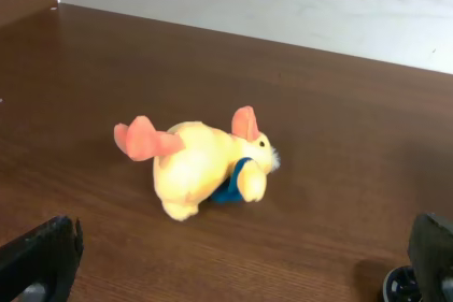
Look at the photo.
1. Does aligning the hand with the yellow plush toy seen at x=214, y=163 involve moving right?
nope
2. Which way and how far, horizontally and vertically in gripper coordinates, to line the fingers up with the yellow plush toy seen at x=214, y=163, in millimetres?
27 mm left and 90 mm down
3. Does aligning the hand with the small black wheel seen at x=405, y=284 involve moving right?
yep
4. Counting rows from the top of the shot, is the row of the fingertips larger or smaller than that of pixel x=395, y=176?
larger
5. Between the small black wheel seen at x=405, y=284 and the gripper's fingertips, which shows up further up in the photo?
the gripper's fingertips
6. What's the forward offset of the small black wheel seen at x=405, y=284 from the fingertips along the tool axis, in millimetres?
90 mm
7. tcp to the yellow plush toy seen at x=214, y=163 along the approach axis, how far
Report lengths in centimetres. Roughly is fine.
16 cm
